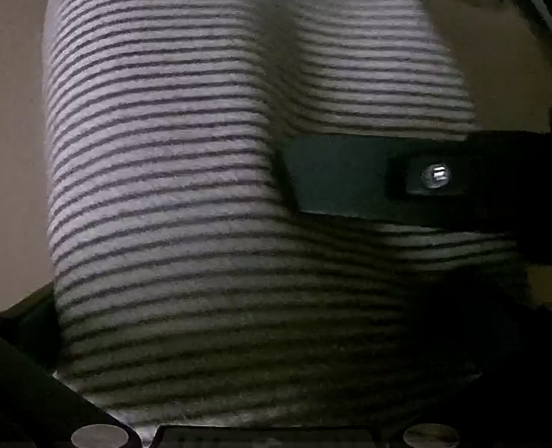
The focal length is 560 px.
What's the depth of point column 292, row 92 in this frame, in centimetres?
14.1 cm
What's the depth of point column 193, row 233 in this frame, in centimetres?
12.7 cm
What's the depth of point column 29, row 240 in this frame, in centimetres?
17.1 cm
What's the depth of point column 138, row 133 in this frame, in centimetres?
13.1 cm
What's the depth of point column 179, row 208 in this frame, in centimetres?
12.8 cm
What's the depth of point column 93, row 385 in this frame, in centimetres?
11.7 cm
